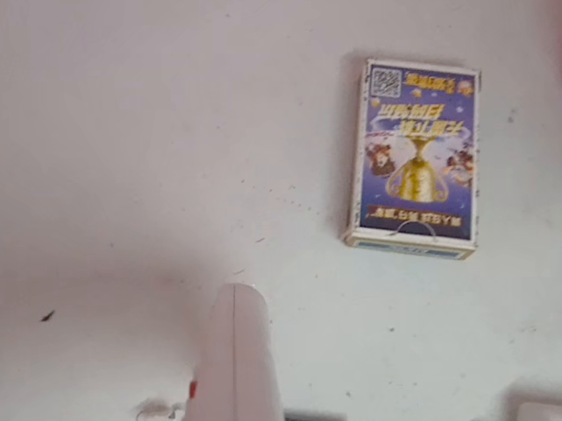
The spot at pixel [510, 199] is less than 19 in from camera, true?
Answer:
yes
What depth would a depth sensor at the camera report for the spot at pixel [475, 319] (inches)?
Answer:
11.4 in
Let me know the depth of the spot at pixel [109, 403]. I need it in inches.
Answer:
10.5 in
What's the depth to the spot at pixel [415, 398] (inches)?
Answer:
10.9 in
How far does the camera sit from the spot at pixel [27, 196] (inches)?
Answer:
11.7 in
Estimate depth: the spot at pixel [514, 16]. I need it in inches.
Answer:
13.6 in
What's the range from the camera to the spot at pixel [103, 270] (inches)?
Answer:
11.3 in
Please estimate how far the spot at pixel [109, 403] lies from the spot at pixel [514, 16]. I need it in inches.
Answer:
11.4 in
